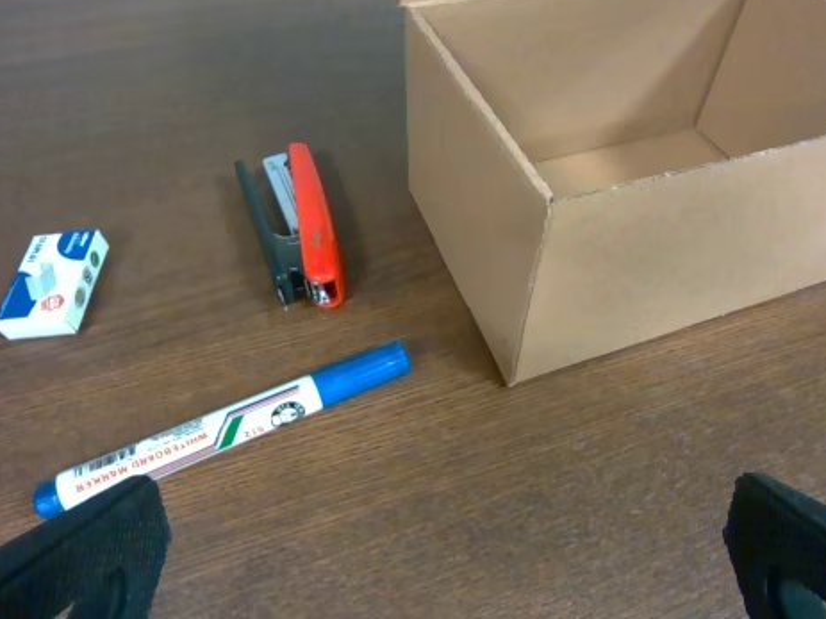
Operator: Does dragging the box seen at column 685, row 131 rightward take it away from the middle of the image?
1. yes
2. no
Robot: 1
Operator: Is more or less of the box seen at column 685, row 131 found on the photo's right half than on its left half?
1. more
2. less
Robot: 1
